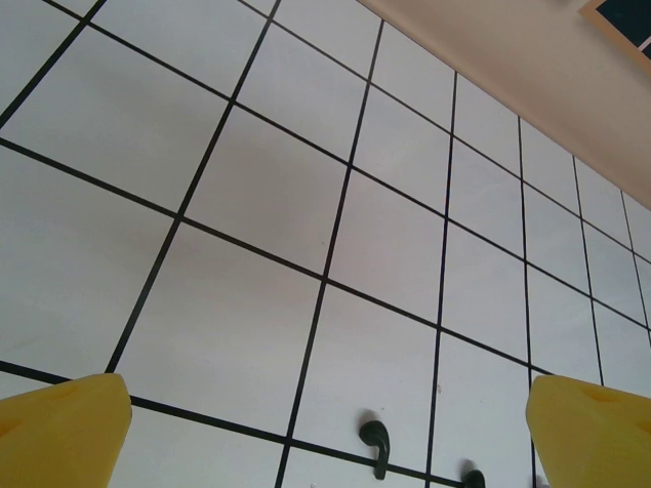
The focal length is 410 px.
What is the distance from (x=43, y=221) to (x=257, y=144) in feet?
0.454

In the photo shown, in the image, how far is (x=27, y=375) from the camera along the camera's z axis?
177 mm

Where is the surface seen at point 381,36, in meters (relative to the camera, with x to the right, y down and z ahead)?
(0.056, -0.207, 0.403)

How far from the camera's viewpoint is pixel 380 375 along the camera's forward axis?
264mm

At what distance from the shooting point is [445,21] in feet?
1.435

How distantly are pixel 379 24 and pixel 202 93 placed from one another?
0.745 ft

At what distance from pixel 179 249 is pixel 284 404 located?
106 mm

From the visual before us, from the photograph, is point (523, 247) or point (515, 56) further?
point (515, 56)

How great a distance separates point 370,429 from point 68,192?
21.5cm

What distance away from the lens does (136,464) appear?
0.605 ft

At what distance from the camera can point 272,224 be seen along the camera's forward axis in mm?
266

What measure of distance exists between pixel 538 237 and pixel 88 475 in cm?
42.8

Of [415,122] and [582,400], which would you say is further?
[415,122]

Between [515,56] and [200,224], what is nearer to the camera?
[200,224]

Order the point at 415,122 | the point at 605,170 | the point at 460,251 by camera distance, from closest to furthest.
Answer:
the point at 460,251 < the point at 415,122 < the point at 605,170

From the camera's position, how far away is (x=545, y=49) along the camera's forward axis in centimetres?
44.2

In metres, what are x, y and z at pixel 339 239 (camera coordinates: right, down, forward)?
(0.010, -0.003, 0.288)

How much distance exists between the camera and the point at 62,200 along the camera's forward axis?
209 millimetres

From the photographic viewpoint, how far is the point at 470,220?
366mm

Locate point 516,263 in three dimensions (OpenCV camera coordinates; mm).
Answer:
(178, 19, 378)

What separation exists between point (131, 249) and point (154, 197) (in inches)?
1.37

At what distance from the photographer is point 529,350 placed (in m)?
0.343

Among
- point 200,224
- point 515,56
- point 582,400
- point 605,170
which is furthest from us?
point 605,170
